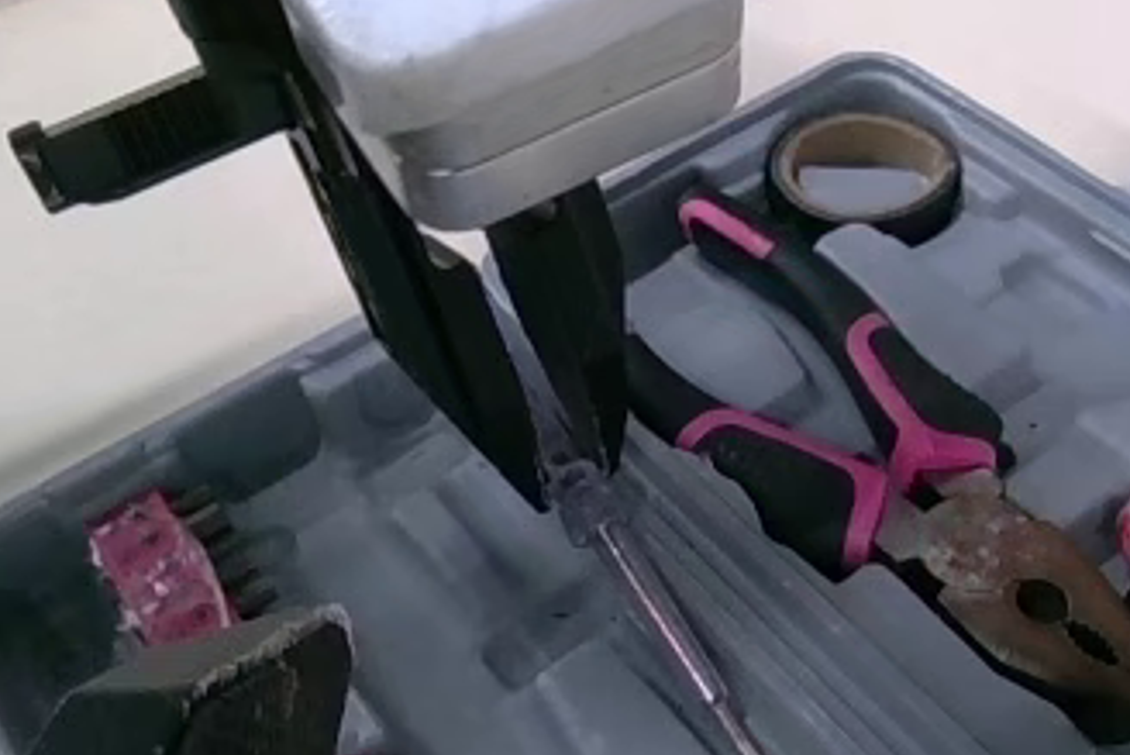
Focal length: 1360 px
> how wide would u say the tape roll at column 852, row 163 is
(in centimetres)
roughly 4.3 cm
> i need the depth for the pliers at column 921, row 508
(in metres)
Its depth is about 0.248 m.
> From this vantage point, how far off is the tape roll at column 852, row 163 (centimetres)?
Roughly 31.3 cm from the viewpoint.
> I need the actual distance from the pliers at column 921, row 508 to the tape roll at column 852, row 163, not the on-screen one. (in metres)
They're about 0.105 m apart.
